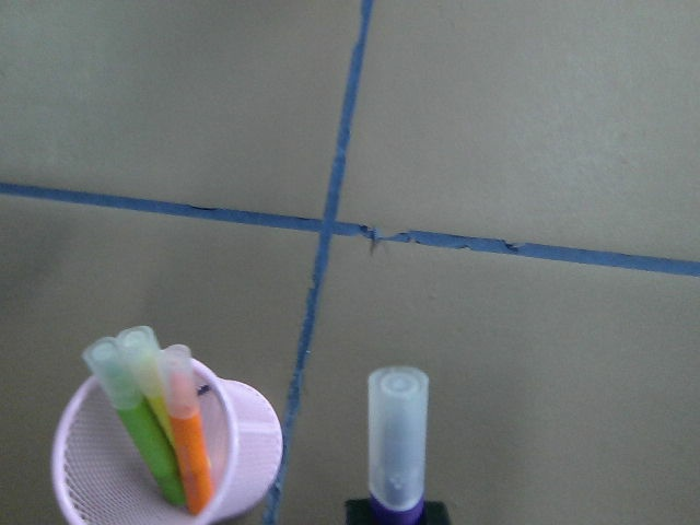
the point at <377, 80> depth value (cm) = 41
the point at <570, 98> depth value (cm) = 38
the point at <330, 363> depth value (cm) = 33
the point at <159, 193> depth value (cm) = 39
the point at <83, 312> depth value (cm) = 37
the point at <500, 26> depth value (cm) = 41
